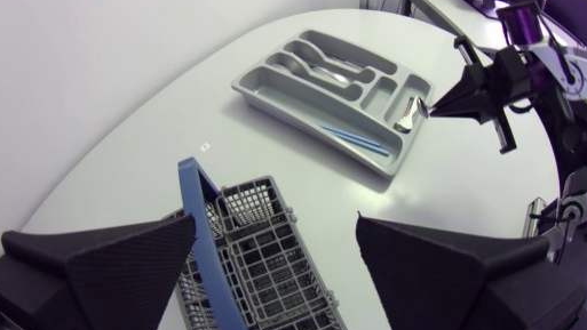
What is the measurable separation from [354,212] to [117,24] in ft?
2.031

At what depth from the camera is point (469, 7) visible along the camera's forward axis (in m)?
0.866

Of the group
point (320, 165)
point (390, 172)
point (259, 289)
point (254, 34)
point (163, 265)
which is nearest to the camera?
point (163, 265)

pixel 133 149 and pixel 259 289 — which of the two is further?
pixel 133 149

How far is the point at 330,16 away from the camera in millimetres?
757

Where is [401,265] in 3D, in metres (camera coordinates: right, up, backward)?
(0.035, -0.032, -0.074)

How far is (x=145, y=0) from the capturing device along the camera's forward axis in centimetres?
43.4

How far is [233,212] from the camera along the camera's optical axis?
27.9 centimetres

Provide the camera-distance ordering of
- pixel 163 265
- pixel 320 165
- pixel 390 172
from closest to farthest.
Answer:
pixel 163 265
pixel 390 172
pixel 320 165

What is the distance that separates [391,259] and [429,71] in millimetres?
655

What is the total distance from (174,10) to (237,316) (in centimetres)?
65.9

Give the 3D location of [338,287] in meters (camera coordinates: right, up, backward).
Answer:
(0.065, -0.173, -0.336)

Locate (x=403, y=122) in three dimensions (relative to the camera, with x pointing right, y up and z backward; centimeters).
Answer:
(21.7, 8.1, -47.4)

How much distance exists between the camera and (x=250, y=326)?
21.1 centimetres

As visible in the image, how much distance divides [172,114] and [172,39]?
0.689 feet

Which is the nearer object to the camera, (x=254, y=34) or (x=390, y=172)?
(x=390, y=172)

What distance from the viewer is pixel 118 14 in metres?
0.400

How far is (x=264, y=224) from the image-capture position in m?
0.271

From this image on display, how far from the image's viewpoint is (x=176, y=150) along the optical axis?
48.8 cm

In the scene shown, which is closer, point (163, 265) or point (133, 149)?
point (163, 265)

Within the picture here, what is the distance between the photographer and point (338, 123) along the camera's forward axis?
49.3 centimetres

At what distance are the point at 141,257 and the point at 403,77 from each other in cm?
56.8

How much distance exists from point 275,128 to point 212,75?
0.845ft
